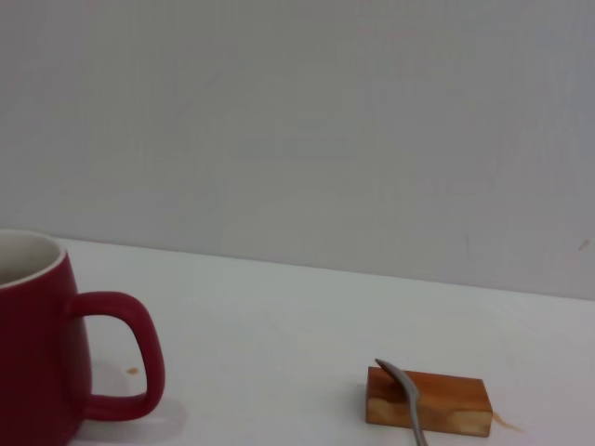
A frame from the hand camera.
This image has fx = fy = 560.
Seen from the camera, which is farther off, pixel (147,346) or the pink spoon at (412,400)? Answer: The pink spoon at (412,400), by depth.
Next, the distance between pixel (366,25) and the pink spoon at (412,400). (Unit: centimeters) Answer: Straight line: 25.7cm.
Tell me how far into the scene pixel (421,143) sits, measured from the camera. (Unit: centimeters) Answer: Close to 42.3cm.
